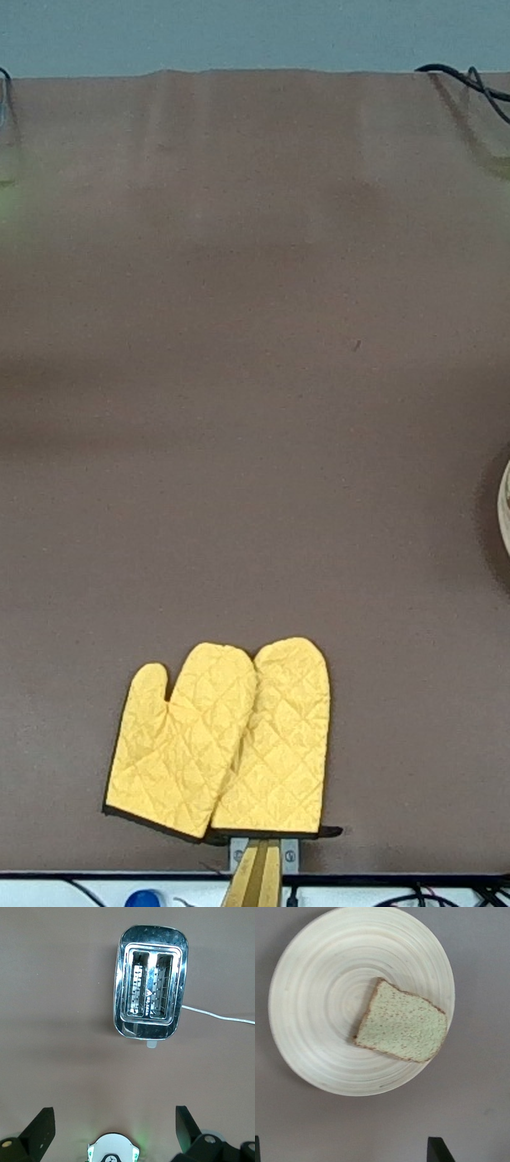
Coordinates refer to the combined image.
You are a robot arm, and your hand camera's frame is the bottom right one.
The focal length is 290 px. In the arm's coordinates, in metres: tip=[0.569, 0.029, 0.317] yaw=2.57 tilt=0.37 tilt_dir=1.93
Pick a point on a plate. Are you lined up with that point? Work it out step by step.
Plate: at (322, 1007)
Going straight down, the gripper lands at: (295, 1032)
Gap right in the picture ≈ 0.045 m
Gap up in the picture ≈ 0.033 m
Picture right, in the arm's axes = (cos(yaw), sin(yaw)) = (cos(2.57), sin(2.57)) = (-0.841, 0.541)
Picture up, in the arm's axes = (-sin(yaw), cos(yaw)) = (-0.541, -0.841)
Move = gap right × picture right + gap up × picture up = 0.045 × (-0.841, 0.541) + 0.033 × (-0.541, -0.841) = (-0.056, -0.003) m
Goal = tip + move = (0.569, 0.029) + (-0.056, -0.003) = (0.513, 0.026) m
Distance to move = √((-0.056)² + (-0.003)²) = 0.056 m
Lined up (within 0.02 m)? 0.056 ≥ 0.02, so no
